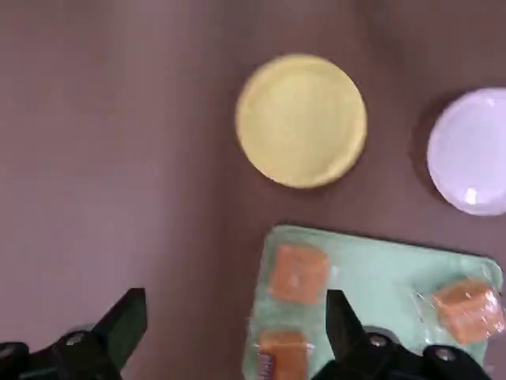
Operator: which way to nudge the arm for the yellow plate at column 301, row 126, left or right
Tell me briefly.
Robot: Easy: right.
Operator: The yellow plate at column 301, row 126: how far in front of the fingers, along the direction the hand points (cm)? A rough figure will do. Tell me briefly.
Robot: Still 32 centimetres.
Operator: How far is the yellow plate at column 301, row 126 from the tool's pointing line, up or down, in the wrist camera image (cm)? A rough figure will do. Tell me briefly.
Robot: 11 centimetres up in the tool frame.
